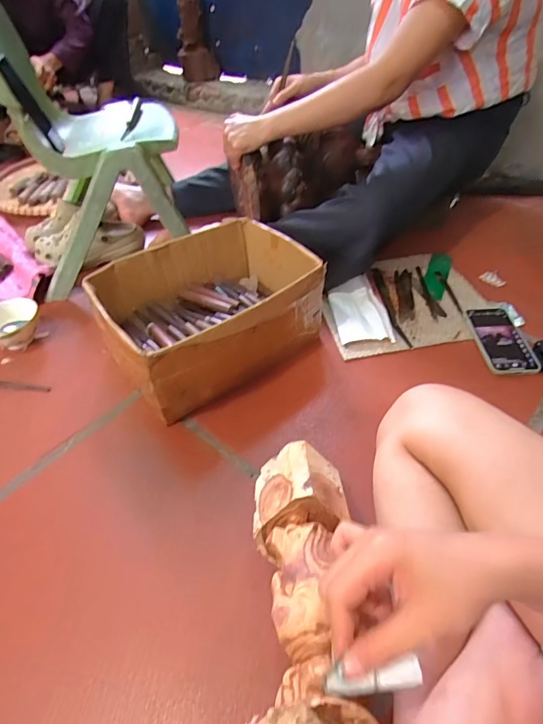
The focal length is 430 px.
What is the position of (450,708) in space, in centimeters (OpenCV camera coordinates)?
(13.8, 26.6, 32.8)

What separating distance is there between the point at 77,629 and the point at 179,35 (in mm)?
2611

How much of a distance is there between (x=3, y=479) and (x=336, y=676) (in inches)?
22.62

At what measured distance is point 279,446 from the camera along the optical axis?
0.620 meters

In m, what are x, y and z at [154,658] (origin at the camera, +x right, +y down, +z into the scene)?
(-0.125, 0.315, 0.454)

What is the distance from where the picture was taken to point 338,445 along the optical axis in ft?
2.041

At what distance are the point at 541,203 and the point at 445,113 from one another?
0.482m

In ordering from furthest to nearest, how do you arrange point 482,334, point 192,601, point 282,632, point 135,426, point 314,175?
point 314,175 > point 482,334 > point 135,426 > point 192,601 > point 282,632

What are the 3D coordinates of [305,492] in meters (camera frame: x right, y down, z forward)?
(0.034, 0.127, 0.416)

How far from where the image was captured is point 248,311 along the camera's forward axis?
600 millimetres

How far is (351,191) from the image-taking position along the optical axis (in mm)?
776

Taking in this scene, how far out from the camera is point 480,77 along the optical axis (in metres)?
0.854

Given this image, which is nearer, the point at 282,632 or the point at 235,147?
the point at 282,632

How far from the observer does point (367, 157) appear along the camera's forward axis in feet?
3.433

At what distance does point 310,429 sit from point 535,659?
0.361m

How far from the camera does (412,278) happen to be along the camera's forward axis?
90.5cm

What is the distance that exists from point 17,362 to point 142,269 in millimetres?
291

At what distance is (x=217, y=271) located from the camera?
0.817 meters

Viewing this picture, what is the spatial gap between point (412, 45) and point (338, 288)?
45.3cm

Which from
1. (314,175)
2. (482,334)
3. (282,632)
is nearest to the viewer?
(282,632)

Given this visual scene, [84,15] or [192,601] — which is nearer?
[192,601]

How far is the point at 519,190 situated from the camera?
1249 millimetres

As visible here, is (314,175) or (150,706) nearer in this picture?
(150,706)
